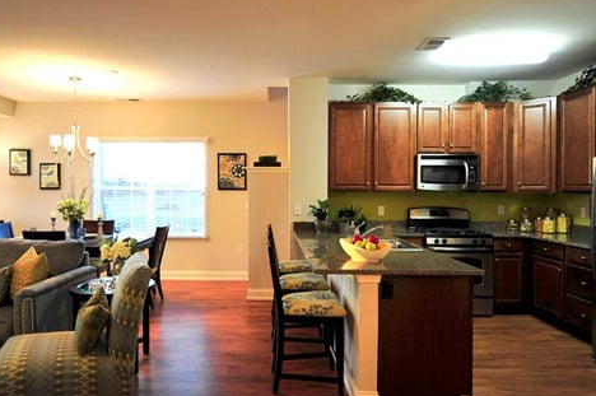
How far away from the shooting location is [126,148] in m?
6.78

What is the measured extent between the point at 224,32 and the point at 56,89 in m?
3.21

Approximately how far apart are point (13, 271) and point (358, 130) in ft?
12.2

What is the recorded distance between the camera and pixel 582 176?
478 centimetres

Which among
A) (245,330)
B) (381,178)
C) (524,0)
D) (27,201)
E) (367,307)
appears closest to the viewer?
(367,307)

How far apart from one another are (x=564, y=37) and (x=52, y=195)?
6.61 meters

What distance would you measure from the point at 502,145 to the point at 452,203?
873 mm

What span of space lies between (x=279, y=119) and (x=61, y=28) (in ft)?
11.8

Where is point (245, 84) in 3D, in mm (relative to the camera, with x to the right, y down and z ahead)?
(-655, -1391, 5684)

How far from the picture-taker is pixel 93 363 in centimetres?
246

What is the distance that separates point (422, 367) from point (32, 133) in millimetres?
6390

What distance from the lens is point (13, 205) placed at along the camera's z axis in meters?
6.69

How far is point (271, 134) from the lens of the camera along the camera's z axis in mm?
6829

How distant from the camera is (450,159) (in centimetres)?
539

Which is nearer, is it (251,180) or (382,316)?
(382,316)

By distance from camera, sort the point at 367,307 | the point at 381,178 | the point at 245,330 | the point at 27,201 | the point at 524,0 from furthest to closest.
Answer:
the point at 27,201
the point at 381,178
the point at 245,330
the point at 524,0
the point at 367,307

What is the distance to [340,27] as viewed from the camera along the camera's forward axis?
12.3ft

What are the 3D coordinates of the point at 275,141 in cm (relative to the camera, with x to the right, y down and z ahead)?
(-33, -82, 682)

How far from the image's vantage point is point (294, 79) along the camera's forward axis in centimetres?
531

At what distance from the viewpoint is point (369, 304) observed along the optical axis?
2.80m

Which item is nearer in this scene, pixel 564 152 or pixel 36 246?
pixel 36 246

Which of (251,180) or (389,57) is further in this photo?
(251,180)

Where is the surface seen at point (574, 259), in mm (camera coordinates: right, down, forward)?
(2485, 553, 4346)
